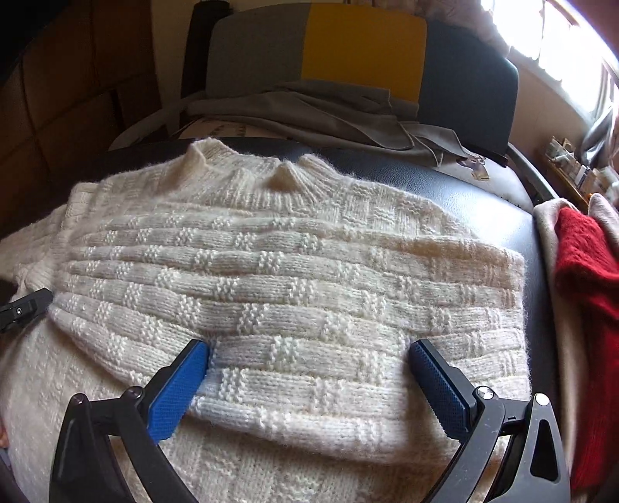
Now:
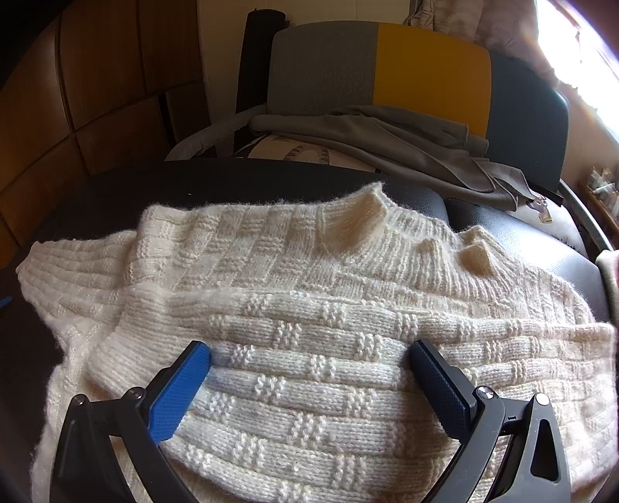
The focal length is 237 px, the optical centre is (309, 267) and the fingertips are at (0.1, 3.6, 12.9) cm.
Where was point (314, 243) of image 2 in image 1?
[156, 188]
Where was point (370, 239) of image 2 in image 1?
[190, 178]
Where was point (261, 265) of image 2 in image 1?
[124, 207]
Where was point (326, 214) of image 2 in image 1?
[168, 167]
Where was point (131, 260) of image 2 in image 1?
[62, 220]
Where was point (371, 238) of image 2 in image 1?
[190, 177]
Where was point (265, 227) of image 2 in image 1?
[135, 183]
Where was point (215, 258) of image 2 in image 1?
[104, 208]
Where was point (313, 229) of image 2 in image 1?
[158, 178]
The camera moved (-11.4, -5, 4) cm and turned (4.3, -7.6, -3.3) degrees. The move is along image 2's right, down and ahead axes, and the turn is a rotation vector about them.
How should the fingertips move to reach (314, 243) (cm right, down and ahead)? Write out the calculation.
Same point in image 1: (156, 188)
Lens distortion: too large to triangulate
Estimated depth ≈ 15.3 cm
Right of the camera = (x - centre x) × depth / focal length = (314 - 309) × 15.3 / 237 = 0.3 cm
Down from the camera = (y - centre y) × depth / focal length = (243 - 267) × 15.3 / 237 = -1.5 cm
From the fingertips = (right, down, depth) - fingertips = (0.3, -1.5, 15.3) - (0.1, 3.6, 12.9) = (0.2, -5.1, 2.4) cm
If I closed now, would that point be between the fingertips? no
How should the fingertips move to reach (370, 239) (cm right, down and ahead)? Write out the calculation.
Same point in image 1: (190, 178)
Lens distortion: too large to triangulate
Estimated depth ≈ 15.2 cm
Right of the camera ≈ 4.1 cm
Down from the camera ≈ -1.8 cm
From the fingertips = (right, down, depth) - fingertips = (4.1, -1.8, 15.2) - (0.1, 3.6, 12.9) = (4.0, -5.4, 2.3) cm
If I closed now, would that point be between the fingertips? no
